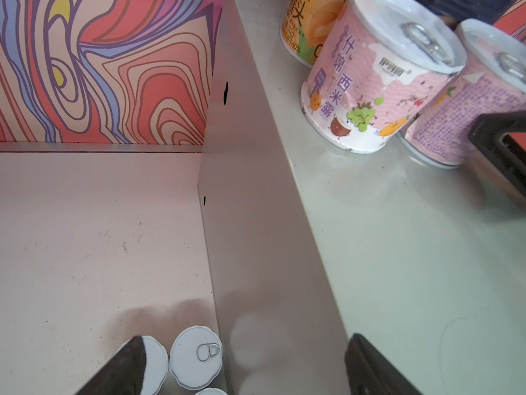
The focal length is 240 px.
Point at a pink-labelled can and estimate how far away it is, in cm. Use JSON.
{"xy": [392, 55], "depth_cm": 12.3}
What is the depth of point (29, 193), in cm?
44.3
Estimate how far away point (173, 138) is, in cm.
58.4
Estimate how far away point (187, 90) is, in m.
0.494
